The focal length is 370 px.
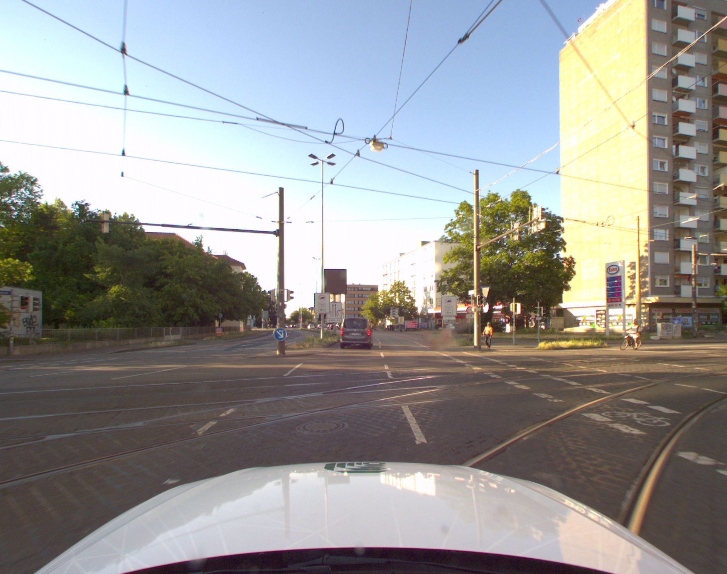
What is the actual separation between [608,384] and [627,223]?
48.0m

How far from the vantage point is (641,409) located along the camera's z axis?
264 inches

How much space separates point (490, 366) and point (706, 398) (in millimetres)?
6665

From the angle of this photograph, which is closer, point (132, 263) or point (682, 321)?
point (132, 263)

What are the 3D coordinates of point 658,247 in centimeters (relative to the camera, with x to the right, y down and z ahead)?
(3470, -437, 4609)

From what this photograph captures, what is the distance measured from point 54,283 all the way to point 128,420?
1772 inches

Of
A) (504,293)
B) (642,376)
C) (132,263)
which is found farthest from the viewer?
(504,293)

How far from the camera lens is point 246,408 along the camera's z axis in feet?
22.1

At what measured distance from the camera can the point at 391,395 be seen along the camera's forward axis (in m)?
8.06

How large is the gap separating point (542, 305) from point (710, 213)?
1211 inches

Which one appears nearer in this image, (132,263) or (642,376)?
(642,376)

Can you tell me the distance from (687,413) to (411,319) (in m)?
72.1

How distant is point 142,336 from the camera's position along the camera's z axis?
102 ft

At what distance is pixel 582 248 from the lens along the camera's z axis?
5455cm

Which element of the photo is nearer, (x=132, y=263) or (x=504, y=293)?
(x=132, y=263)

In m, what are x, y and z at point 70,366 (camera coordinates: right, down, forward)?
(-11.98, 3.20, 14.58)

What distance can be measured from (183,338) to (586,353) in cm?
3662

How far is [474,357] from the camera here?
56.9 ft

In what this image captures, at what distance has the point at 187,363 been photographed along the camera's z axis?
1504 centimetres

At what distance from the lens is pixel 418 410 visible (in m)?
6.69

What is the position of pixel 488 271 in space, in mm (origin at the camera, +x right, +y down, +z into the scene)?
(11648, -1320, 35964)

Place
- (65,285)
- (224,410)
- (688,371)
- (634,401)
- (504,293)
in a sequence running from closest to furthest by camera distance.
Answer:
(224,410) < (634,401) < (688,371) < (504,293) < (65,285)

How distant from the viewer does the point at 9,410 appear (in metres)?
6.50
